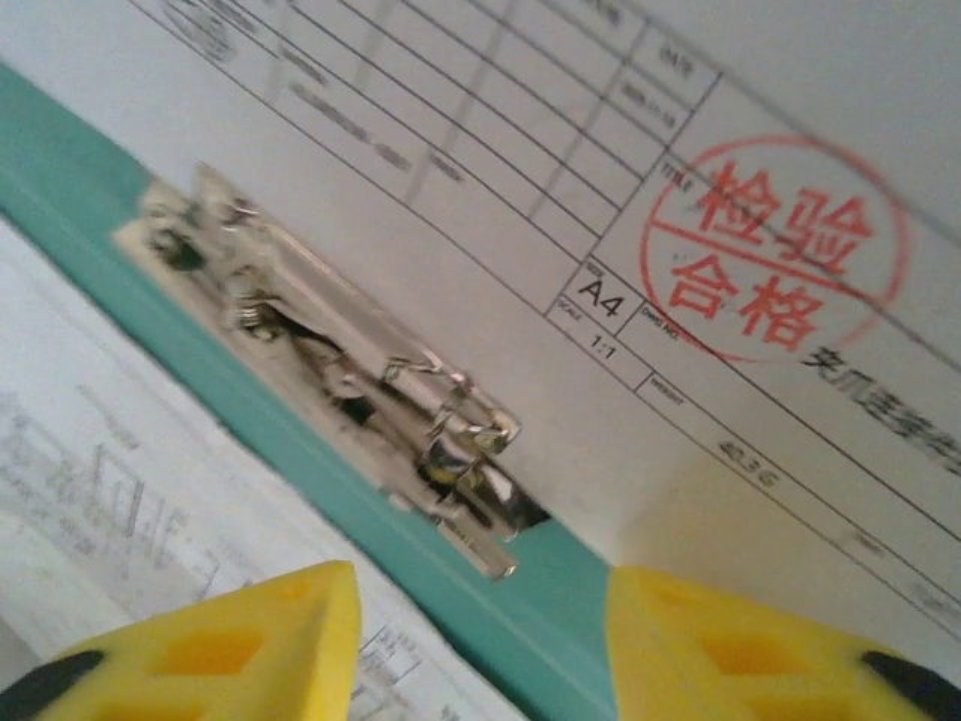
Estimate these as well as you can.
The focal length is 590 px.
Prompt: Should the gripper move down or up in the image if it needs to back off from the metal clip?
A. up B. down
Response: B.

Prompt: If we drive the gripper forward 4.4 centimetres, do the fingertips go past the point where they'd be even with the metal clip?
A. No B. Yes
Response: B.

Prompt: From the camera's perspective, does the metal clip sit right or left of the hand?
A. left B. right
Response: A.

